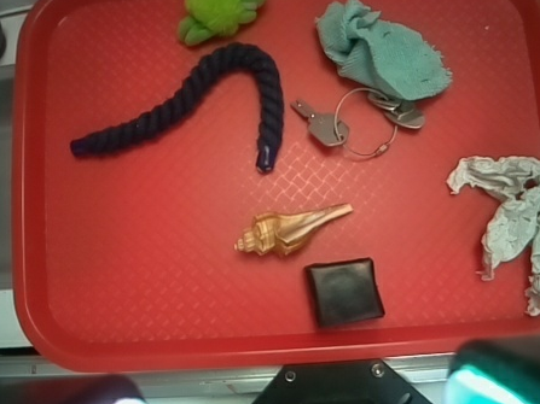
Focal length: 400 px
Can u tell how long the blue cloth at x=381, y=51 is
113 millimetres or so.
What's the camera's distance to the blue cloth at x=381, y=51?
Maybe 296 millimetres.
